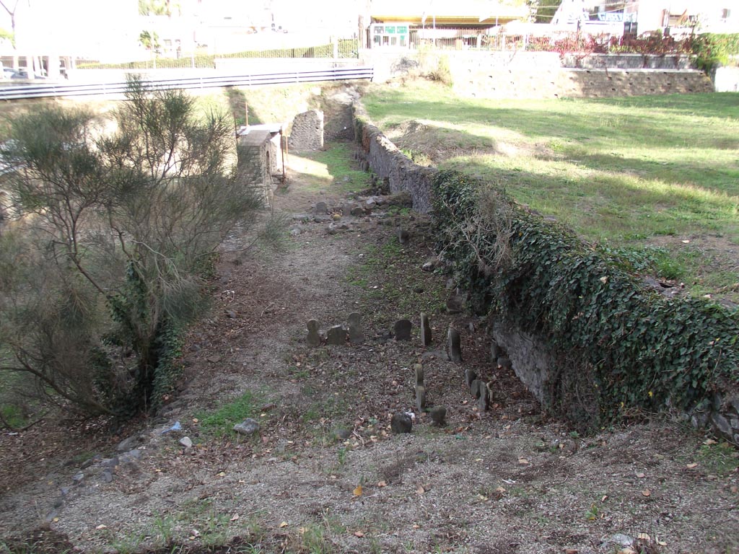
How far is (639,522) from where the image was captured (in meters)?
3.99

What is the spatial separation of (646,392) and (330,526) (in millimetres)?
2842

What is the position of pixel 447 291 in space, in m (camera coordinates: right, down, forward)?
(1.33, 0.25, 10.36)

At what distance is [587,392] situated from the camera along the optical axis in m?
5.93

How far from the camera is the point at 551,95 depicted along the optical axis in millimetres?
27328

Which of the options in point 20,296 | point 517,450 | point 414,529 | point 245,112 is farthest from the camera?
point 245,112

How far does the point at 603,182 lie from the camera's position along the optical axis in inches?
455

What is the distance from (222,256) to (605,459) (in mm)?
9424

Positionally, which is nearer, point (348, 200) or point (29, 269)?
point (29, 269)

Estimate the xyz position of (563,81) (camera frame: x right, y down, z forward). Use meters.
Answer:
(8.87, -8.90, 27.58)

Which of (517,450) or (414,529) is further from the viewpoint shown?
(517,450)

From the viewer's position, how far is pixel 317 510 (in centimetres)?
490

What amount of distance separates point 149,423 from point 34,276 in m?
2.38

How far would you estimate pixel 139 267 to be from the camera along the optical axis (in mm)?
8297

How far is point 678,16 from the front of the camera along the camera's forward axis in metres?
43.7

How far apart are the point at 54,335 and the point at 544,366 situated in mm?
6142

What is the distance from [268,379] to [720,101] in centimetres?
2280

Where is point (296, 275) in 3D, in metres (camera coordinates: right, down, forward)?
(-1.41, -0.02, 11.79)

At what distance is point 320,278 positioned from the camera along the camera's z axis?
38.1ft

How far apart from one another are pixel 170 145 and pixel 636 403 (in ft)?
22.6

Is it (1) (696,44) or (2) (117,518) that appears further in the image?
(1) (696,44)

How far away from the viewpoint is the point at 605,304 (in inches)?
219

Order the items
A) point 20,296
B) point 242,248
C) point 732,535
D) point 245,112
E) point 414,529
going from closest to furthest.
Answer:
point 732,535, point 414,529, point 20,296, point 242,248, point 245,112
